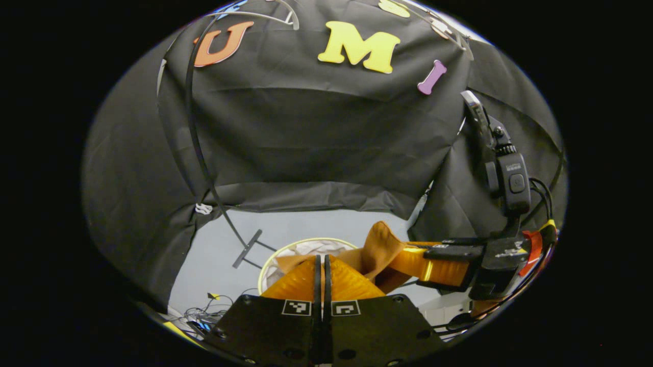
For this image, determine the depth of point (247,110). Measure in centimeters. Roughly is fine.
55 centimeters
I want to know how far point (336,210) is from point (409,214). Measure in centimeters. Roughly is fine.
57 centimeters
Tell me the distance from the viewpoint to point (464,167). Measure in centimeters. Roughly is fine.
68 centimeters
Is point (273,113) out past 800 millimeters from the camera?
nope
